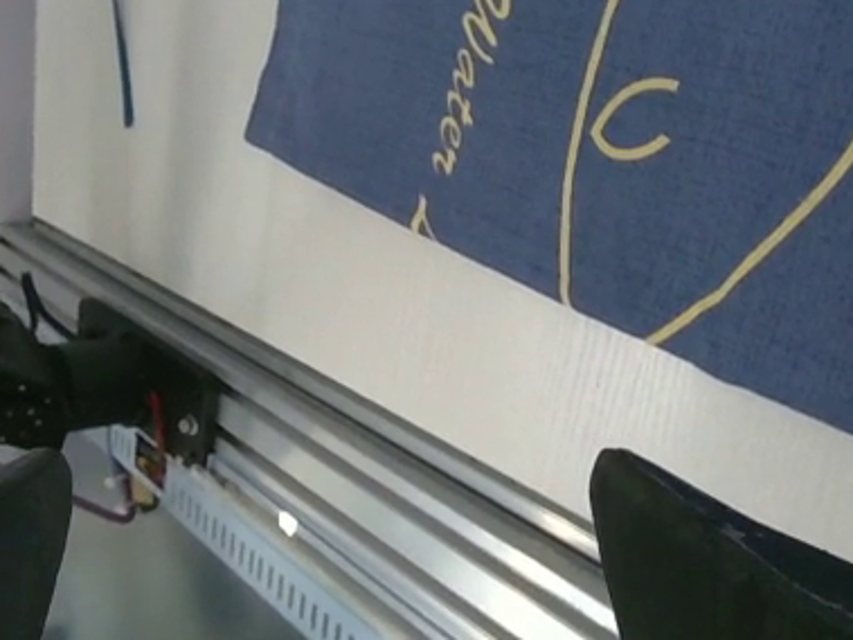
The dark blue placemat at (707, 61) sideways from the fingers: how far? From here, 4.9 inches right.
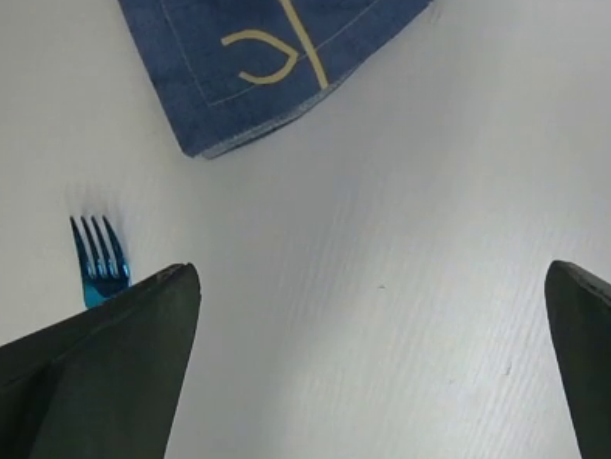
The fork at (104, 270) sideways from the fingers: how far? From here, 5.4 inches left.
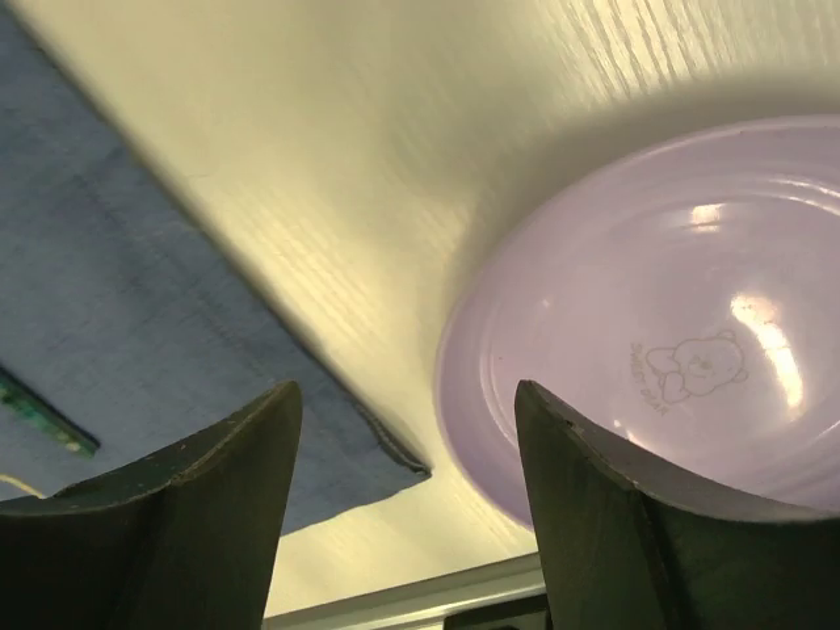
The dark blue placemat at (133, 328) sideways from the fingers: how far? From here, 4.7 inches left.
